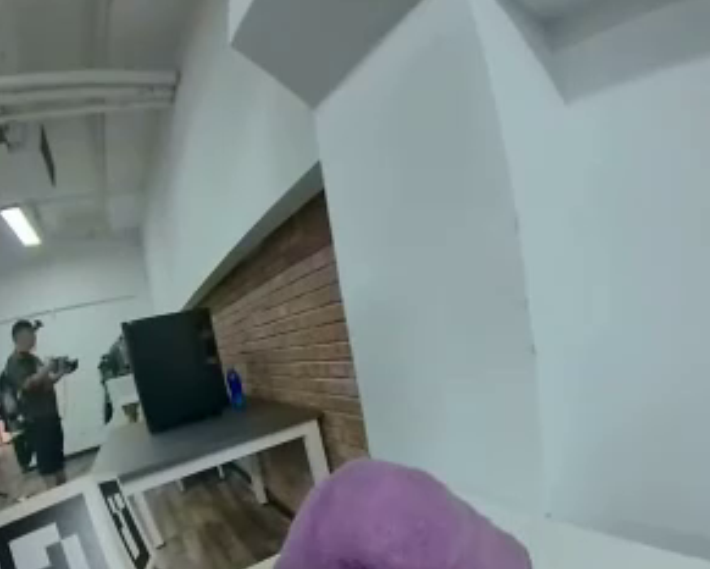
### Tell me the distance between the surface at (315,306) and the surface at (154,453). I need it in m. Just the number.
0.8

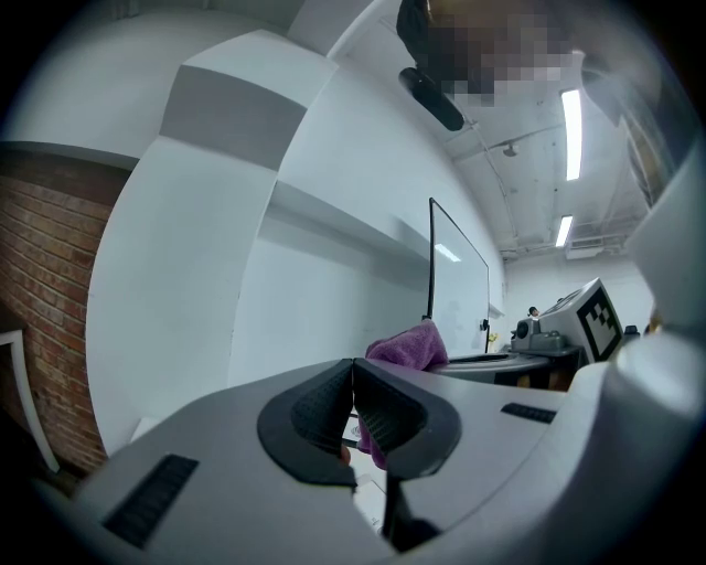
### Tell me the distance between the surface at (482,204) and the surface at (228,332). I need it in m. Just the number.
3.4

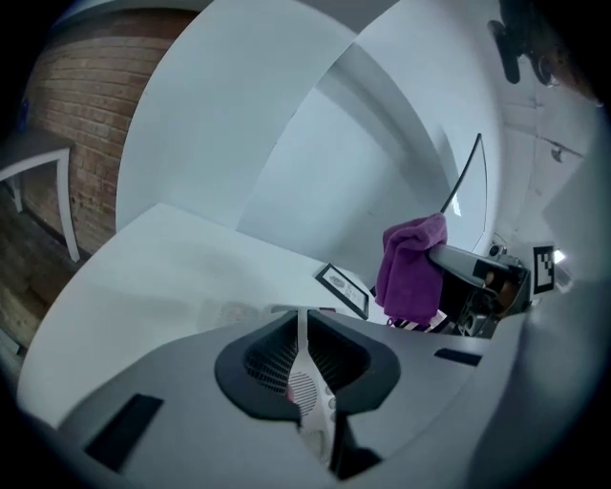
### Tell me the distance between the surface at (324,235) and the surface at (385,186). I need it in m. Just the number.
0.4

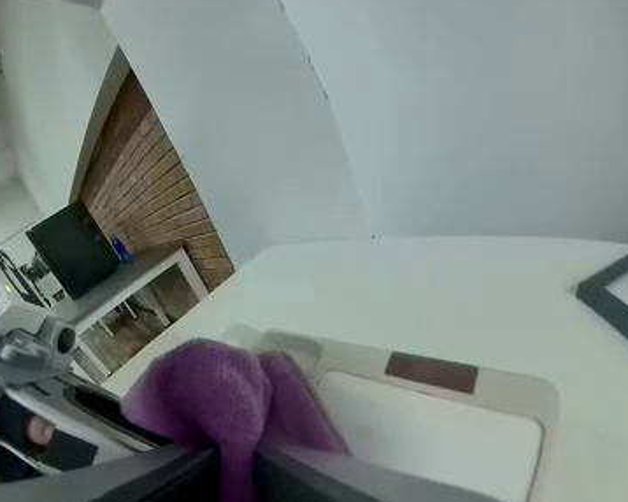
### Tell me the distance between the surface at (113,264) and the surface at (228,392). I need it in m. Just the number.
1.7

